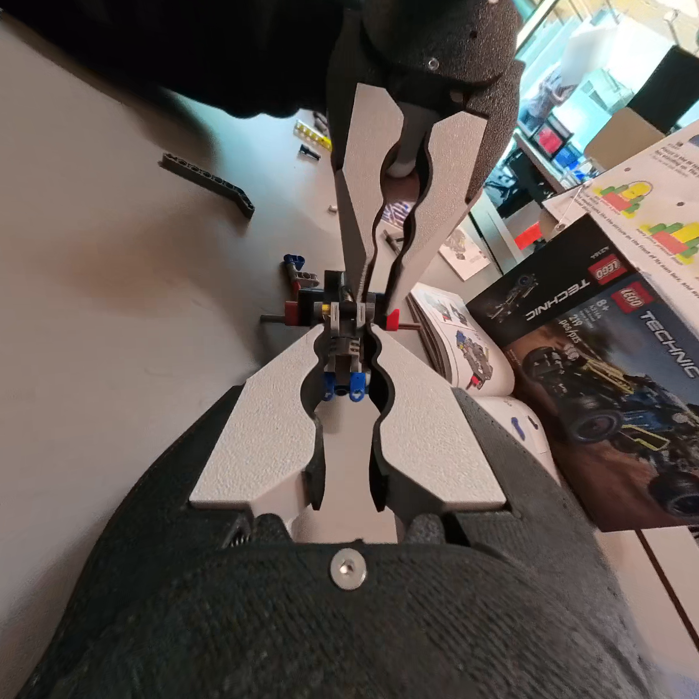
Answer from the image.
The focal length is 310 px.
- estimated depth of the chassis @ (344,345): 0.149 m.
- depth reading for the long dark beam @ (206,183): 0.229 m.
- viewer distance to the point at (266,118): 0.340 m.
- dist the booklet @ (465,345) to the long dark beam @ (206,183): 0.253 m.
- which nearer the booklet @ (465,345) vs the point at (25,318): The point at (25,318).
